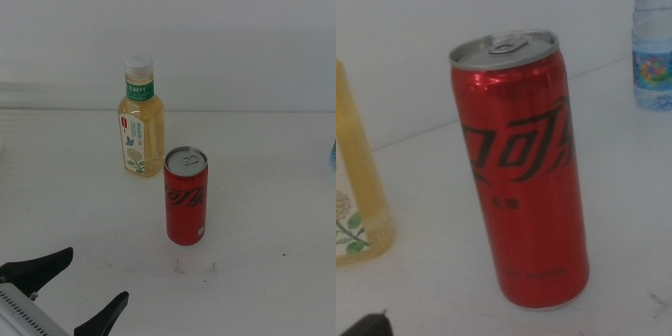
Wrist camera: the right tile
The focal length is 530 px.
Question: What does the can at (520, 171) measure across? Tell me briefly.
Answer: Roughly 5.2 cm.

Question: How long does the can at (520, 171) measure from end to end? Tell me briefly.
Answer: around 14.8 cm

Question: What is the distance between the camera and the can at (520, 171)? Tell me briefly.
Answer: 25.5 cm, roughly.

